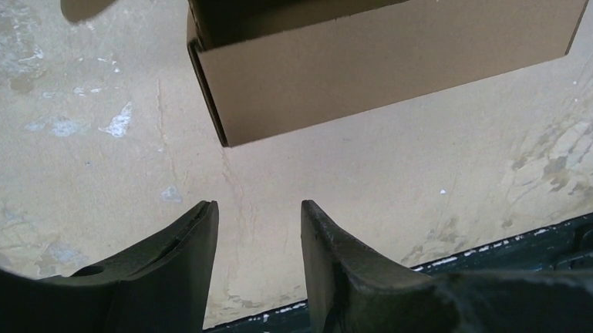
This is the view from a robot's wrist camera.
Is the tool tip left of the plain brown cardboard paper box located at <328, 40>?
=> yep
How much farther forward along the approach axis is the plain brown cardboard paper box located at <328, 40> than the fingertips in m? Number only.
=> 0.044
